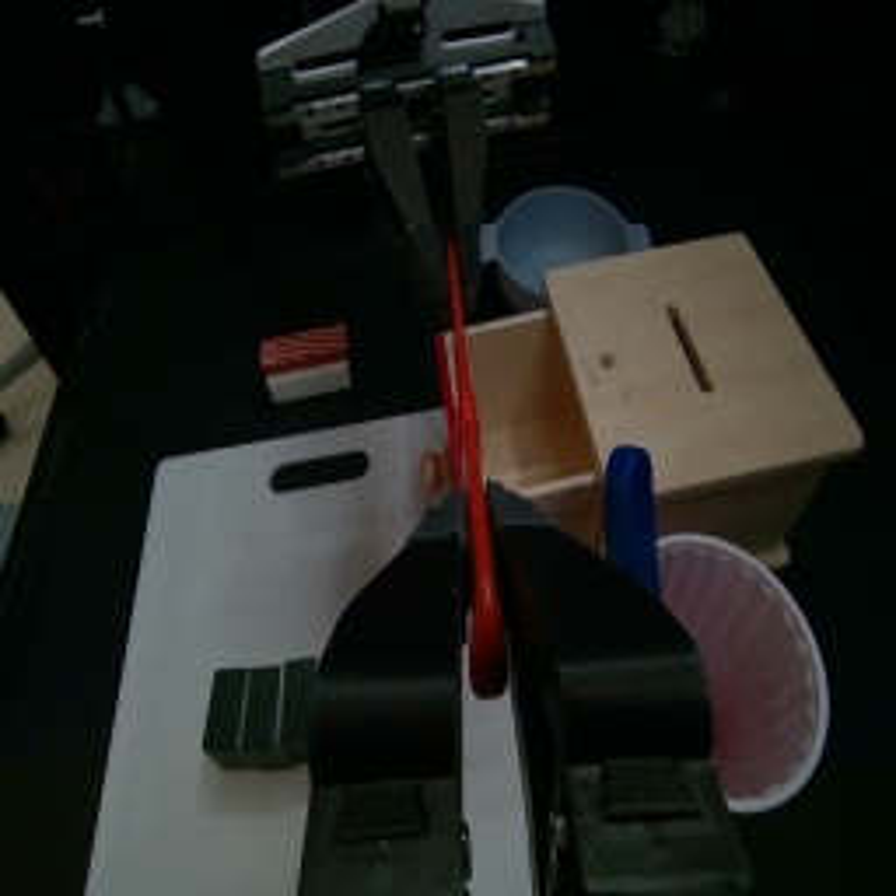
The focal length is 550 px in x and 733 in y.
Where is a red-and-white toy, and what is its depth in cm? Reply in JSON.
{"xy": [309, 358], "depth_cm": 47.4}
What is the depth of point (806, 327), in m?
0.505
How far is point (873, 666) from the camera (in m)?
0.358
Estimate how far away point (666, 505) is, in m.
0.314
